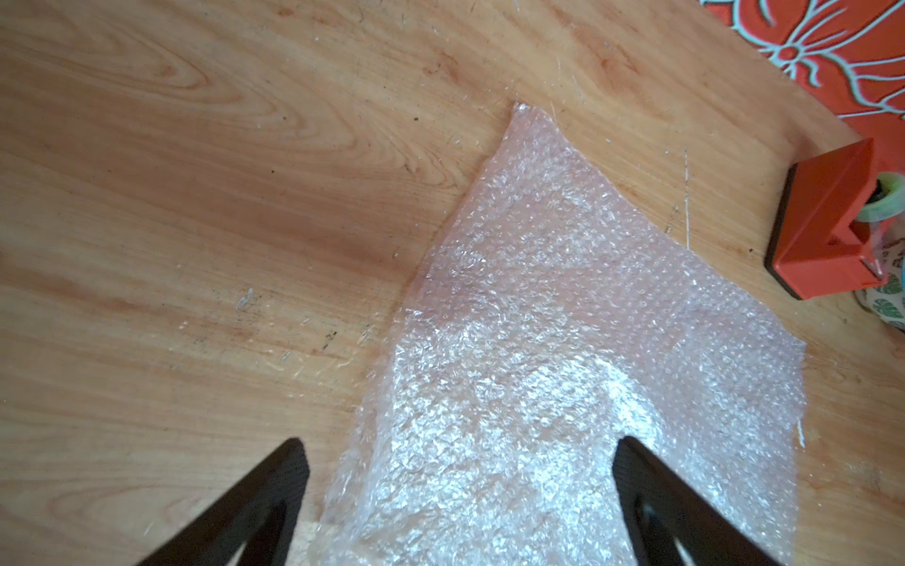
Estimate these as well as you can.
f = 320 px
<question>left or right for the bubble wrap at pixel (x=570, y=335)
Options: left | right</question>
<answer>right</answer>
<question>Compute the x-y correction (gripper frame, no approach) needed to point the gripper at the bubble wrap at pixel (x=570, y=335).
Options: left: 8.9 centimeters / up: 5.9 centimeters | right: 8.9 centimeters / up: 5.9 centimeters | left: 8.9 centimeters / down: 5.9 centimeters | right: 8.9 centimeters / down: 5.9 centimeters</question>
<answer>right: 8.9 centimeters / down: 5.9 centimeters</answer>
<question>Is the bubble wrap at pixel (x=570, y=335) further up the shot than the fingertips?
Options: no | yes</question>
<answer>yes</answer>
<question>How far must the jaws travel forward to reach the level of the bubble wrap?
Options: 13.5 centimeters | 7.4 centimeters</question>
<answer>13.5 centimeters</answer>
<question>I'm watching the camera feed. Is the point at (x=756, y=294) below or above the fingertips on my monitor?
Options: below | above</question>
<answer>above</answer>
